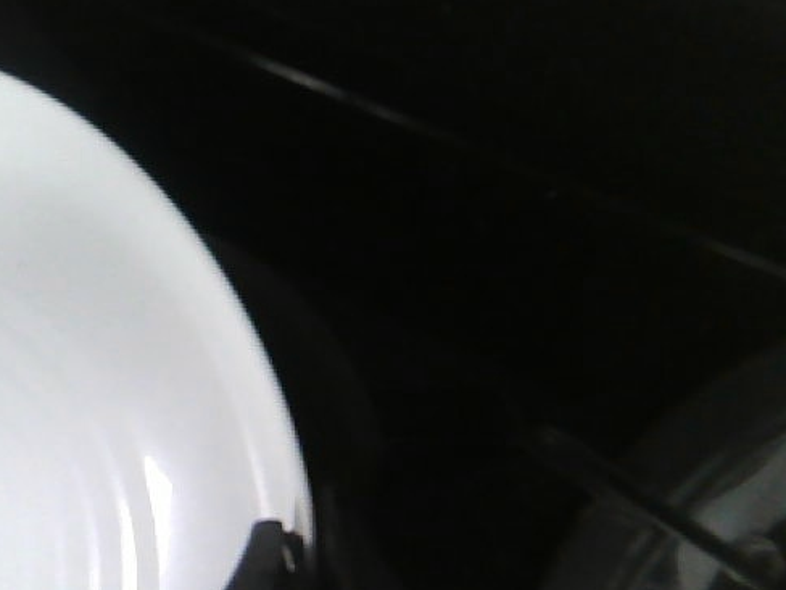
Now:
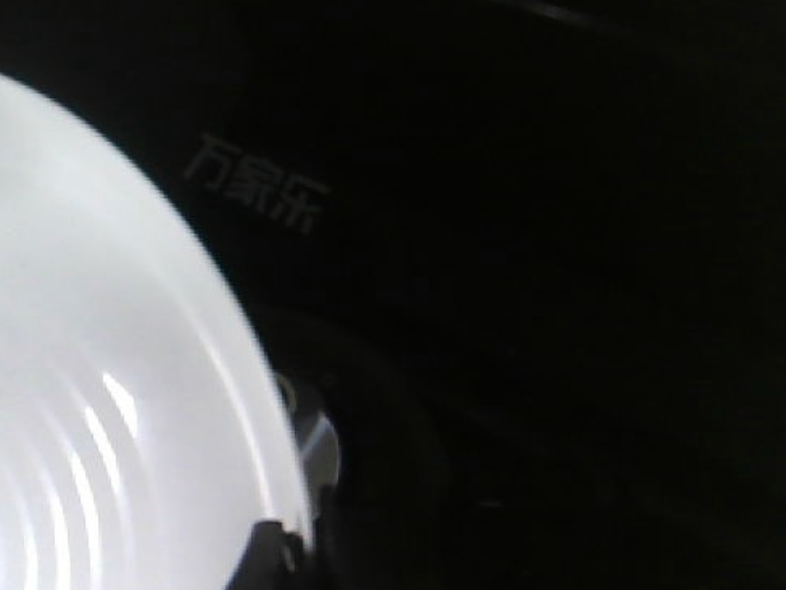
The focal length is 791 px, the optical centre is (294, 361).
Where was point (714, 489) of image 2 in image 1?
out of view
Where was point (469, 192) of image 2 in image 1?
out of view
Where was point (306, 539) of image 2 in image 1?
on the gripper
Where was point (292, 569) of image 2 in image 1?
on the gripper
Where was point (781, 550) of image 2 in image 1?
out of view
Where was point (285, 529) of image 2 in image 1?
on the gripper
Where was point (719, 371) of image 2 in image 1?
out of view
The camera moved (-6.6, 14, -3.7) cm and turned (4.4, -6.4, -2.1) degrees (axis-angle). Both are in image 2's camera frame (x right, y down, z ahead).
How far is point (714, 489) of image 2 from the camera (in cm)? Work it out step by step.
Same point in image 1: out of view, so can't triangulate
Depth ≈ 18.8 cm
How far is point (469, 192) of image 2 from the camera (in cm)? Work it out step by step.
Same point in image 1: out of view, so can't triangulate
Depth ≈ 21.3 cm
